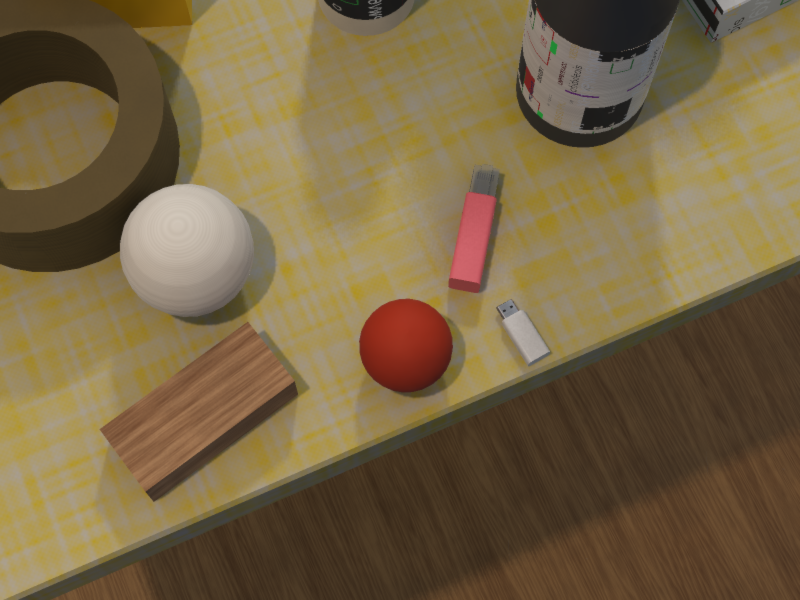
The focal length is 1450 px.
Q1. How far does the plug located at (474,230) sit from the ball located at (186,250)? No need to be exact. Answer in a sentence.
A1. The real-world distance between the ball located at (186,250) and the plug located at (474,230) is approximately 13 centimeters.

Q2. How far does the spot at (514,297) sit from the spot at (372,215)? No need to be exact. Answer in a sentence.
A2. The real-world distance between the spot at (372,215) and the spot at (514,297) is approximately 7 centimeters.

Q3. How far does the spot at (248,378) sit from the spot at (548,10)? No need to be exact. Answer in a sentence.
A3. The real-world distance between the spot at (548,10) and the spot at (248,378) is approximately 20 centimeters.

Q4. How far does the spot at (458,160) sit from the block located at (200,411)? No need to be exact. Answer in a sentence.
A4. The real-world distance between the block located at (200,411) and the spot at (458,160) is approximately 17 centimeters.

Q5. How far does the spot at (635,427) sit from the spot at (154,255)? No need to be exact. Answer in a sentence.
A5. The real-world distance between the spot at (154,255) and the spot at (635,427) is approximately 75 centimeters.

